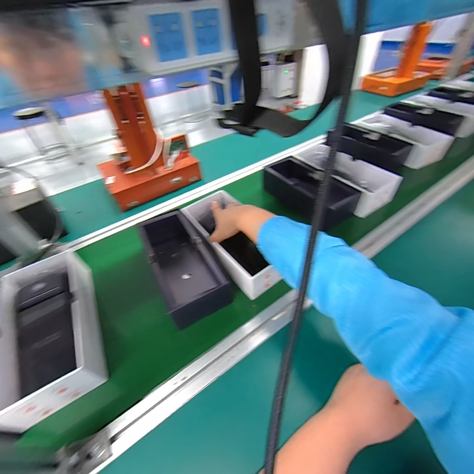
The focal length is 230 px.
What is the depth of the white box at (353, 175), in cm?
65.5
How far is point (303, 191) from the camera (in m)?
0.593
